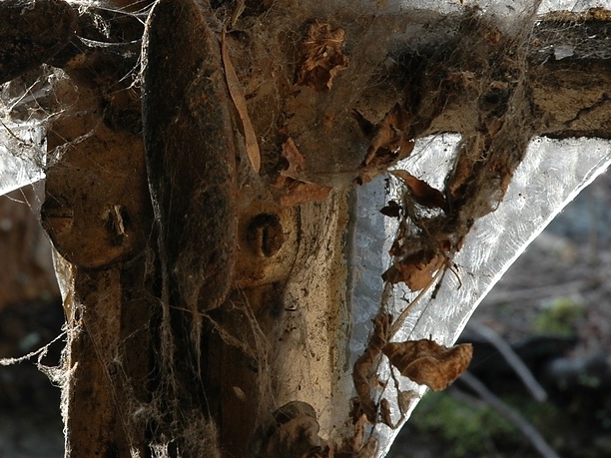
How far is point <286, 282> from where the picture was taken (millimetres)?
706 millimeters
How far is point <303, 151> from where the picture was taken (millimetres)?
686 millimeters
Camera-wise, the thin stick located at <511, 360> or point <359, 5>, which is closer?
point <359, 5>
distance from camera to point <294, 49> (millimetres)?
683 millimeters
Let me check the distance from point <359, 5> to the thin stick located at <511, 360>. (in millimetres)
828 millimeters
